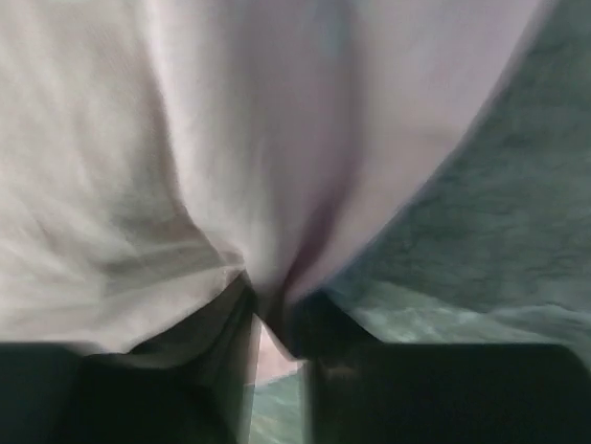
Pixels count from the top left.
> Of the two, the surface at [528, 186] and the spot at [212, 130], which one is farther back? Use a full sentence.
Given the surface at [528, 186] and the spot at [212, 130], the farther one from the lens is the spot at [212, 130].
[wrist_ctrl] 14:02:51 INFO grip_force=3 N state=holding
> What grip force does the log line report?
3 N
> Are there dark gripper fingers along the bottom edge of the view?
Yes, there are.
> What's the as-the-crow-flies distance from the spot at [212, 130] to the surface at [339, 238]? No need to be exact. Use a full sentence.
A straight line from the spot at [212, 130] to the surface at [339, 238] would be 56 mm long.
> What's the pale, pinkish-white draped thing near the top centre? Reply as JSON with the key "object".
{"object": "fabric"}
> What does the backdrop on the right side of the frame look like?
Dull grey-green, wrinkled-looking surface
